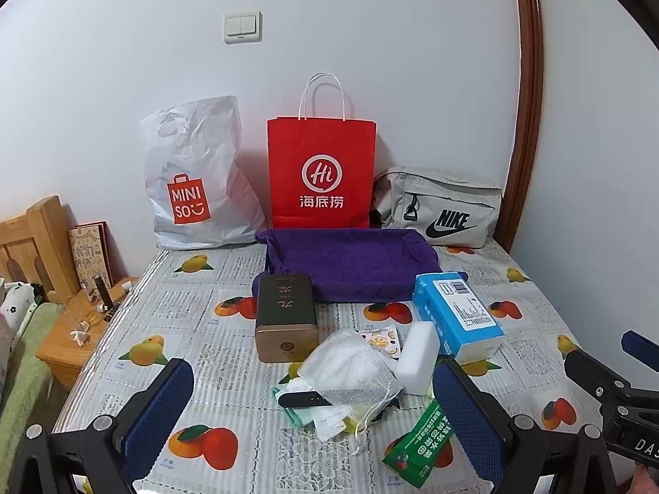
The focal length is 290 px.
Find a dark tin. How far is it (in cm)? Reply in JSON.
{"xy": [286, 319], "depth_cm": 35.7}
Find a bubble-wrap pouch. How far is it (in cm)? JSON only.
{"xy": [349, 365], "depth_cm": 31.8}
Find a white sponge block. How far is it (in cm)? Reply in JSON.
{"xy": [419, 356], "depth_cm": 30.4}
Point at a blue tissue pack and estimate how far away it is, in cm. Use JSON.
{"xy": [456, 314], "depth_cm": 37.6}
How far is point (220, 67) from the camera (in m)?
0.523
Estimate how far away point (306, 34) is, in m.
0.493
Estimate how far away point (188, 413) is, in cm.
29.8
